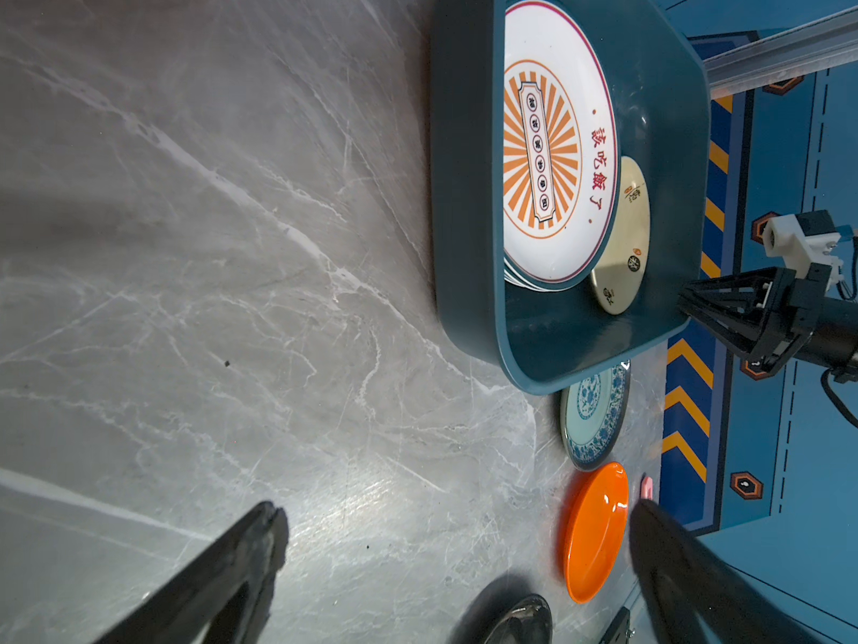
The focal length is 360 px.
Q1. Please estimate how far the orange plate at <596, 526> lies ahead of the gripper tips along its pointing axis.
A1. 23.0 cm.

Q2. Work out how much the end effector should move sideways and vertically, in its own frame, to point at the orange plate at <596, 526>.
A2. Move 17.9 cm right and 33.5 cm down.

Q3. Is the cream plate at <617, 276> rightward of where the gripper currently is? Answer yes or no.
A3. Yes

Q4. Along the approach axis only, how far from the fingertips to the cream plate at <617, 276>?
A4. Roughly 32.0 cm.

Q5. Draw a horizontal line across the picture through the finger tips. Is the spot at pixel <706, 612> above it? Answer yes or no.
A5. No.

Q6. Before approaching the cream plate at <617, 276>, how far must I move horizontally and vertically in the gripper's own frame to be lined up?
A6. Shift 18.7 cm right and 5.7 cm down.

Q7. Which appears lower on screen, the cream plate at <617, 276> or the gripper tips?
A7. In the 2D image, the gripper tips appear lower than the cream plate at <617, 276>.

